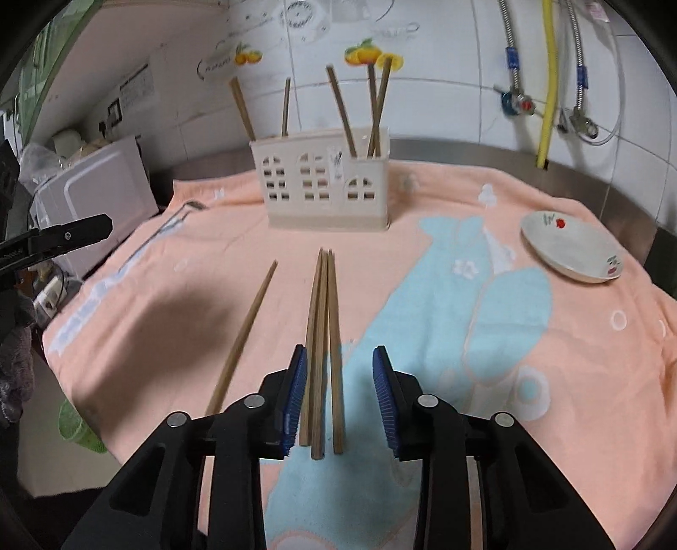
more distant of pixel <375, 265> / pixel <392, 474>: pixel <375, 265>
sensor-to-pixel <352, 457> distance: 0.147 meters
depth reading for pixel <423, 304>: 0.247 meters
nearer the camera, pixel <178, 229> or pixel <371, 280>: pixel <371, 280>
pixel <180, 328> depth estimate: 0.252 meters
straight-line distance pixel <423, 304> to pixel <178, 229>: 0.471 meters
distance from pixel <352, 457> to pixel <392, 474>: 0.029 meters
